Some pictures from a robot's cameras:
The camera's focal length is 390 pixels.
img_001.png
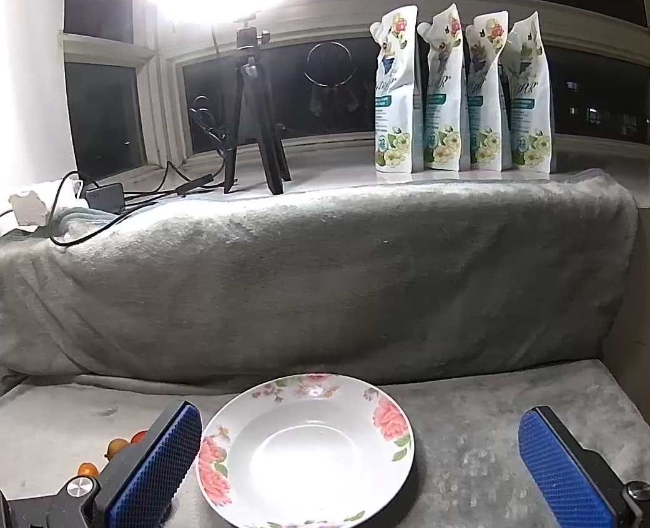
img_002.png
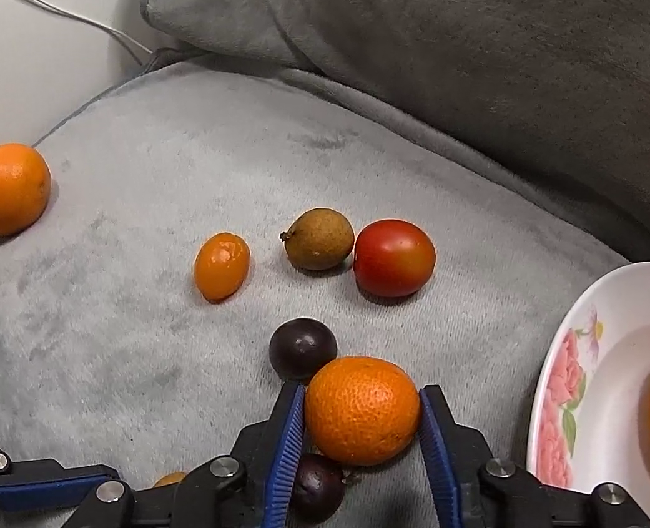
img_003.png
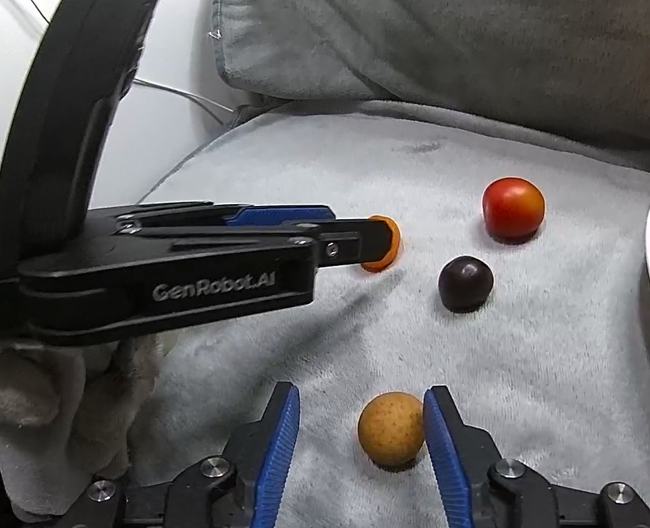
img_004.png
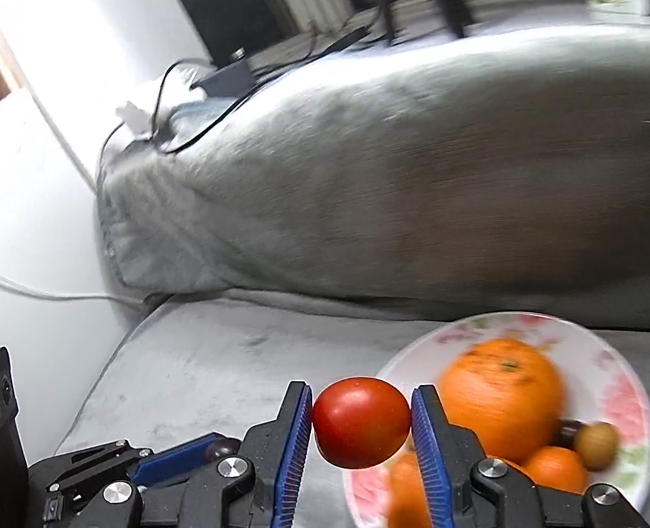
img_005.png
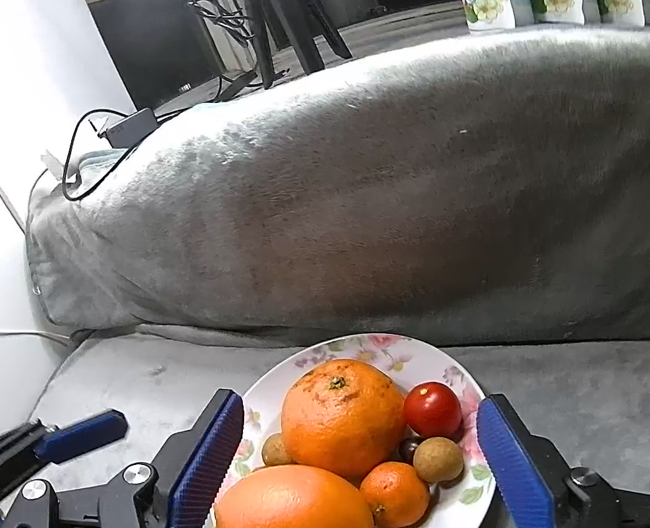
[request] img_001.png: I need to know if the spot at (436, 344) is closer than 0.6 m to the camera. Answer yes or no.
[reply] Yes
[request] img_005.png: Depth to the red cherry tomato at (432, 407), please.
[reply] It's 0.183 m away.
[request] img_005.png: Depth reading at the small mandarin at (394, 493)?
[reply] It's about 0.161 m away.
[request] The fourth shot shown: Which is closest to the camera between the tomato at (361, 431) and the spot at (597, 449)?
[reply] Going with the tomato at (361, 431).
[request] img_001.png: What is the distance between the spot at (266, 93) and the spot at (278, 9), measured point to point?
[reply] Roughly 0.709 m in a straight line.
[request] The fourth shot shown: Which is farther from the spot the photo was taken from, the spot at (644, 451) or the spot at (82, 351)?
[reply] I think the spot at (82, 351).
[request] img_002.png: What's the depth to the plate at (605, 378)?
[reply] It's 0.114 m away.
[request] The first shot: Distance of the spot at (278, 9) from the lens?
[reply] The camera is 0.896 m from the spot at (278, 9).
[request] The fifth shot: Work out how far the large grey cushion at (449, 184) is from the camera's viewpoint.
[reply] I'd say 0.187 m.
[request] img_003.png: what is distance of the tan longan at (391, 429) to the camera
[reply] It's roughly 0.118 m from the lens.
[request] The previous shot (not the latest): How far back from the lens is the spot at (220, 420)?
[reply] 0.317 m.
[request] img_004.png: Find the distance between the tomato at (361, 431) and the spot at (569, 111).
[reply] 0.168 m
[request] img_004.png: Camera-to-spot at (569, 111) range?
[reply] Depth: 0.145 m.
